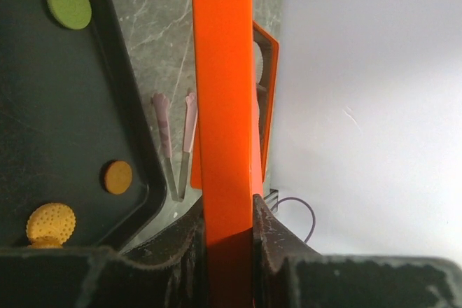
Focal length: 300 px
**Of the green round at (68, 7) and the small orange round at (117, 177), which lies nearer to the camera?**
The green round

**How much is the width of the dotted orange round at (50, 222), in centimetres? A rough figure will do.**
5 centimetres

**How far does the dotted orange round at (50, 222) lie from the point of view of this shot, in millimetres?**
312 millimetres

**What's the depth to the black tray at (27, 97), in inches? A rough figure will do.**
11 inches

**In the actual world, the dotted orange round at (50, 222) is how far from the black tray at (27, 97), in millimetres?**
128 millimetres

